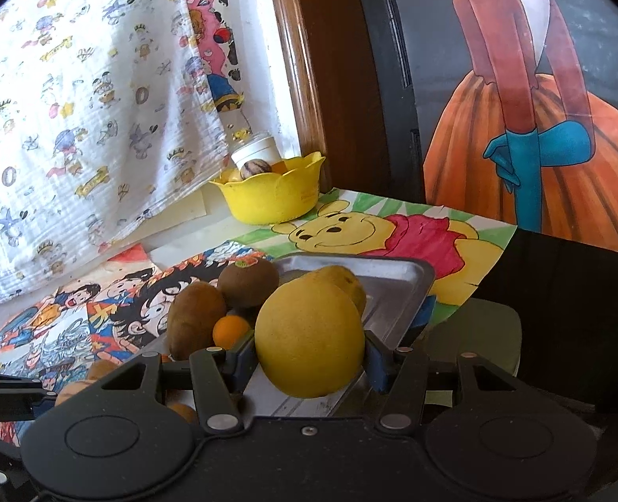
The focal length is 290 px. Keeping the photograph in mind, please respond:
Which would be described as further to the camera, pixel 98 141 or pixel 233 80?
pixel 233 80

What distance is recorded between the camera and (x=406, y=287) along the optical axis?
0.25 m

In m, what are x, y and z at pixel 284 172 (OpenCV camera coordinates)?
(-0.044, -0.138, 0.509)

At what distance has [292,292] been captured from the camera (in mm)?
122

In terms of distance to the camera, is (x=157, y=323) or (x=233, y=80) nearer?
(x=157, y=323)

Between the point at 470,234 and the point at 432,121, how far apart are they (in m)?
0.37

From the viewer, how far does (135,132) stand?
443mm

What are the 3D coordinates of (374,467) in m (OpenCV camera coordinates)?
(0.012, 0.039, 0.042)

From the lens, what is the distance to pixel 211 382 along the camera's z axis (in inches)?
2.83

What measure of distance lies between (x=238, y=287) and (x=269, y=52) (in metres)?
0.59

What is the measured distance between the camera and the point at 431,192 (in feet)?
2.23

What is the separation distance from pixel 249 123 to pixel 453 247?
0.49m

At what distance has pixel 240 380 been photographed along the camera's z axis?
0.10 m

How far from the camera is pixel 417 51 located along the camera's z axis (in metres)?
0.53

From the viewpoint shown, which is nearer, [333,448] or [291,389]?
[333,448]

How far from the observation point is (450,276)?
0.28 meters

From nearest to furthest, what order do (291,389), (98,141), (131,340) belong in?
(291,389) < (131,340) < (98,141)

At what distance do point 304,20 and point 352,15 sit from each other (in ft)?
0.54

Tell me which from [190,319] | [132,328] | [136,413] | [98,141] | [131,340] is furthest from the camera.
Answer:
[98,141]

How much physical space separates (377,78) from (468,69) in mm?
241

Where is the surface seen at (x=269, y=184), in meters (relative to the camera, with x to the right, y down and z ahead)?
(-0.061, -0.103, 0.447)

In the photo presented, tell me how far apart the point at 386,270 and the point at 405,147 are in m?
0.52

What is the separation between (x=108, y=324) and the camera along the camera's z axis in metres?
0.30
